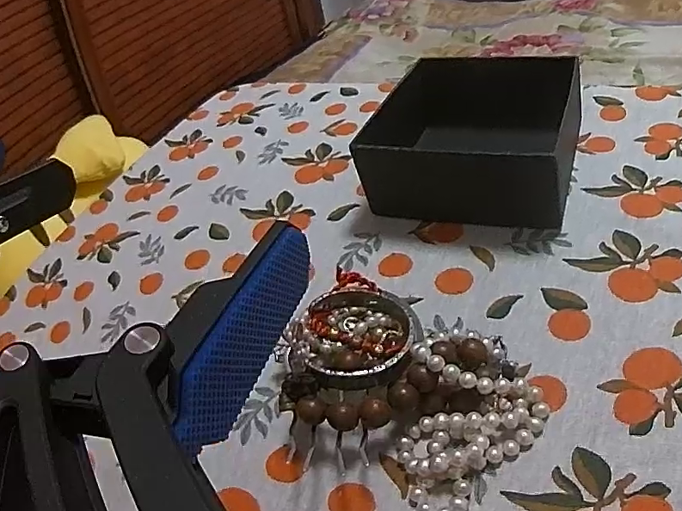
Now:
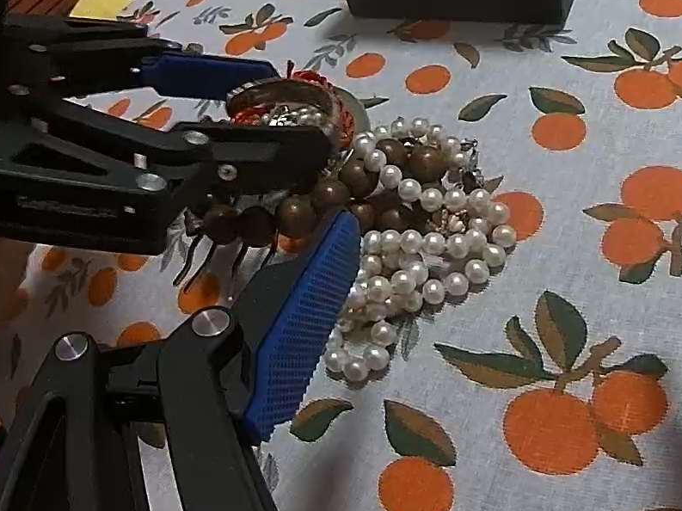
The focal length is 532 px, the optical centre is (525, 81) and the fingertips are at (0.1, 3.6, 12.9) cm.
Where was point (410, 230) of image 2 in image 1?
[472, 412]
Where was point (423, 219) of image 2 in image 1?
[479, 401]
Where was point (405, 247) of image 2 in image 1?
[470, 425]
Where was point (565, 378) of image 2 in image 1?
[600, 504]
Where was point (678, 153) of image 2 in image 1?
[662, 336]
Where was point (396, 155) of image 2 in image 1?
[449, 354]
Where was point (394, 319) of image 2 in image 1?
[466, 476]
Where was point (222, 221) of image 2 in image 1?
[312, 409]
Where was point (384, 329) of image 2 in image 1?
[463, 485]
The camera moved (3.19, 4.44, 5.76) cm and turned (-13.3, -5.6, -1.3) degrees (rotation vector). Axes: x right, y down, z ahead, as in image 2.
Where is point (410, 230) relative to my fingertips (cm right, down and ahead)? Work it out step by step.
Same point in image 1: (472, 412)
Lens distortion: large, but it has little effect on this depth
Corrected for the turn = (472, 412) rotated by (13.3, 5.6, 1.3) degrees = (522, 258)
Disparity in x = 522 - 410 = 112 px
Pixels from centre = 522 - 525 = -3 px
Depth = (focal length * move right - pixels from centre * move ahead) / disparity = (532 * 3.19 - (-3) * 5.76) / 112 = (1697.08 - (-17.28)) / 112 = 1714.36 / 112 = 15.3 cm
Right of the camera: about -3.5 cm
Down from the camera: about 4.5 cm
Offset = (right, down, depth) - fingertips = (-3.5, 4.5, 15.3) - (0.1, 3.6, 12.9) = (-3.6, 0.9, 2.4) cm
Would closing now pinch that exact spot? no
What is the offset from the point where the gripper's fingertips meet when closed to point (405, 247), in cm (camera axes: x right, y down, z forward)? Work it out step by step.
Same point in image 1: (470, 425)
Lens distortion: large, but it has little effect on this depth
Corrected for the turn = (470, 425) rotated by (13.3, 5.6, 1.3) degrees = (520, 268)
Disparity in x = 520 - 405 = 115 px
Pixels from centre = 520 - 525 = -5 px
Depth = (focal length * move right - pixels from centre * move ahead) / disparity = (532 * 3.19 - (-5) * 5.76) / 115 = (1697.08 - (-28.8)) / 115 = 1725.88 / 115 = 15.0 cm
Right of the camera: about -3.6 cm
Down from the camera: about 4.9 cm
Offset = (right, down, depth) - fingertips = (-3.6, 4.9, 15.0) - (0.1, 3.6, 12.9) = (-3.7, 1.3, 2.1) cm
Would closing now pinch that exact spot? no
